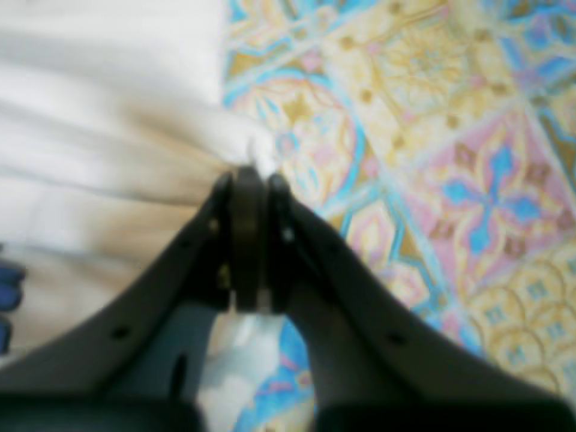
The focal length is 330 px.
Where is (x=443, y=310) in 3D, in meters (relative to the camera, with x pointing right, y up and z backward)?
(0.091, -0.056, -0.202)

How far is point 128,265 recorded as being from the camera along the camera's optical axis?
149mm

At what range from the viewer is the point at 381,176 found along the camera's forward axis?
193mm

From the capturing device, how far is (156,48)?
15.2 cm

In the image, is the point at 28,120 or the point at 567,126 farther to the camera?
the point at 567,126

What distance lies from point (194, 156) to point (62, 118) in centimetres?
6.1

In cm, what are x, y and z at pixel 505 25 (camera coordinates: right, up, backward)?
(12.3, 10.9, -19.8)

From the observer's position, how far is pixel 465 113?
19.7 centimetres

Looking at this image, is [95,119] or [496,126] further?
[496,126]

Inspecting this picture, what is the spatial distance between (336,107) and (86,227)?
0.144m

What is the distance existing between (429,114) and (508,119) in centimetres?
4.7

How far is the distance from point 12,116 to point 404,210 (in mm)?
202

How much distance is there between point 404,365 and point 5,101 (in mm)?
182

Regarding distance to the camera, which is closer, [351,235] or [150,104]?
[150,104]

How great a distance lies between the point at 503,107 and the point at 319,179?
4.47 inches

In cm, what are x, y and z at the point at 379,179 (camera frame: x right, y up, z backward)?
(5.1, 2.1, -19.3)

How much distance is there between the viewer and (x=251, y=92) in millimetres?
181

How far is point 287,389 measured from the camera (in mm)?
187

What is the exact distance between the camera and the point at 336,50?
18.6 centimetres

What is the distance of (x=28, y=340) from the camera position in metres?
0.151

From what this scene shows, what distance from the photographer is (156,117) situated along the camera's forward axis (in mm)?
148
